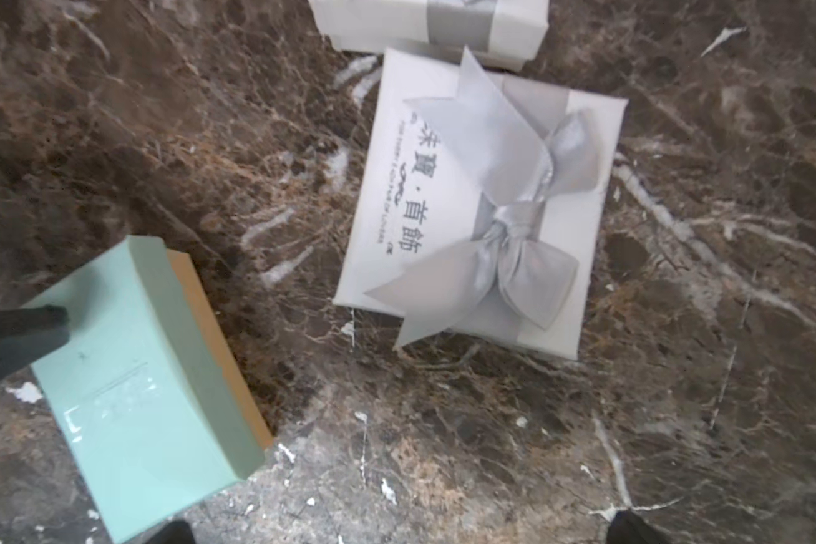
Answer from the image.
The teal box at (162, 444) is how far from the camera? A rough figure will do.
13 centimetres.
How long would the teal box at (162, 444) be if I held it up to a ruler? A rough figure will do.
8 centimetres.
